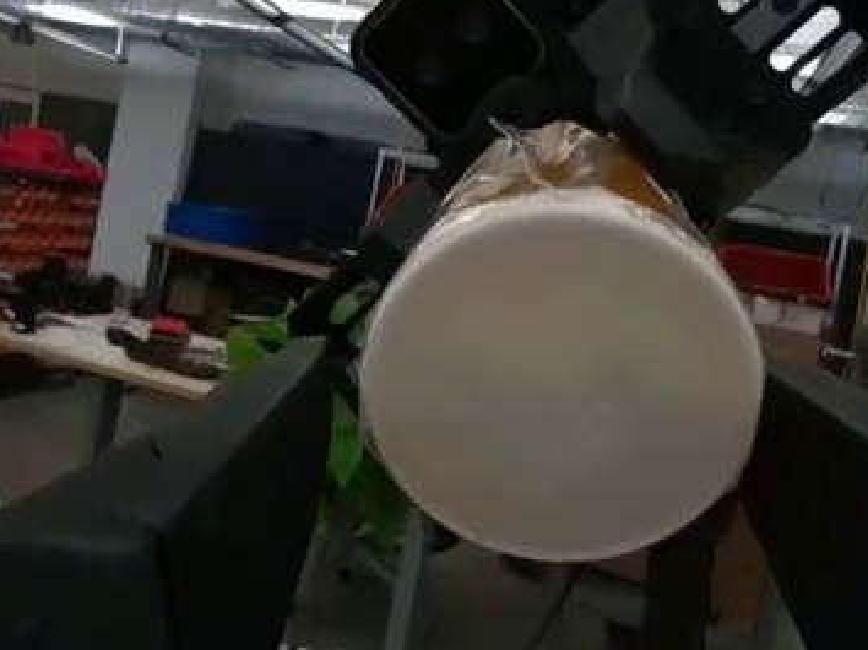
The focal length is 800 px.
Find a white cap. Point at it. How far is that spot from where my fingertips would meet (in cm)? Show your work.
Where the fingertips would meet: pixel (542, 381), depth ≈ 11.0 cm
White cap: pixel (565, 378), depth ≈ 9.2 cm
Forward = object depth - fingertip depth = 9.2 - 11.0 = -1.8 cm
Right of the fingertips ≈ 0.1 cm
Down from the fingertips ≈ -0.3 cm
Distance = √(forward² + right² + down²) = √((-1.8)² + 0.1² + (-0.3)²) = 1.8 cm
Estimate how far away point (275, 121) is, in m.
5.375
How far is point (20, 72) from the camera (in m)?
5.347
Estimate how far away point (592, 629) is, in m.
2.590
